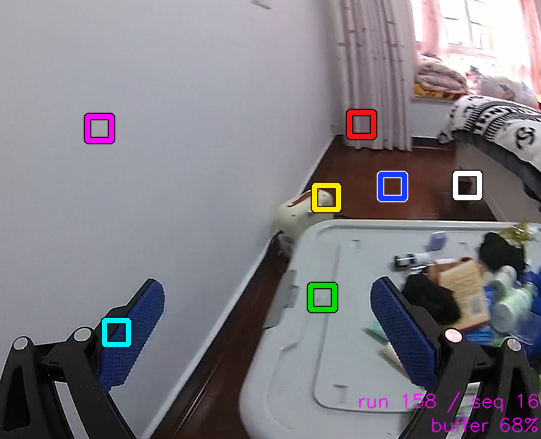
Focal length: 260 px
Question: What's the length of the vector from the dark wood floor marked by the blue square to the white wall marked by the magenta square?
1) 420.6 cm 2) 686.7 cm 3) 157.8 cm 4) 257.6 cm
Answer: 3

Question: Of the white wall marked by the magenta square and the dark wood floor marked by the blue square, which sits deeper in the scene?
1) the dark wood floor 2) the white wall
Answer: 1

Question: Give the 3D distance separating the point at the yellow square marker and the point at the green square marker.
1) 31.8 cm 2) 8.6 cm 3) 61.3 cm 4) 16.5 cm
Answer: 3

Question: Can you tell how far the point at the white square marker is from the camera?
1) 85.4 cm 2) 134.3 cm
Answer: 2

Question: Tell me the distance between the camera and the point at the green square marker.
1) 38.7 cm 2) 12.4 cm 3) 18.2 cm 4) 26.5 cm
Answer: 1

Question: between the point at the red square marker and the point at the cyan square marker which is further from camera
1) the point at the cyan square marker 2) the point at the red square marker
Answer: 2

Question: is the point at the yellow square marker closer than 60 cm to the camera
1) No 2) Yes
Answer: 1

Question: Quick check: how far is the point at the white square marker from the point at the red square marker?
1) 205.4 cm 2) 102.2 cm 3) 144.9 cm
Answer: 2

